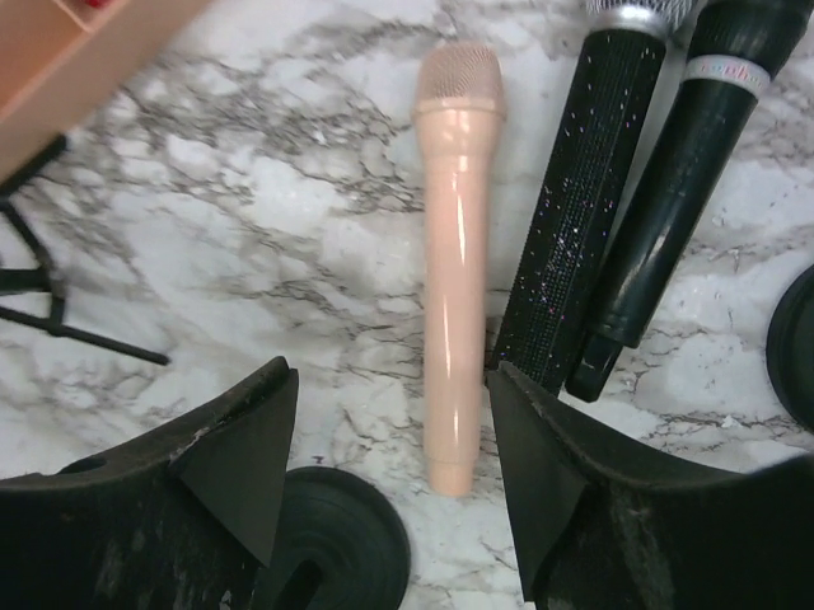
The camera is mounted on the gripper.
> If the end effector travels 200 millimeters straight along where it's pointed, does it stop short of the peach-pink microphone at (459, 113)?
No.
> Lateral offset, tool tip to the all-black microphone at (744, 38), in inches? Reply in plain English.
The sideways correction needed to align the end effector with the all-black microphone at (744, 38) is 6.2 inches to the right.
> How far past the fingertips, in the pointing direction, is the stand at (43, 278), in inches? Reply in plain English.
In the pointing direction, the distance still to close between the jaws and the stand at (43, 278) is 5.2 inches.
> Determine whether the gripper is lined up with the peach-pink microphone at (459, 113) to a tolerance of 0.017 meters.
No.
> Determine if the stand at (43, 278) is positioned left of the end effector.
Yes.
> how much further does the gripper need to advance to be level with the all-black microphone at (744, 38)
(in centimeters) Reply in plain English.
The forward offset of the all-black microphone at (744, 38) from the gripper's fingertips along the gripper's axis is 15.3 centimeters.
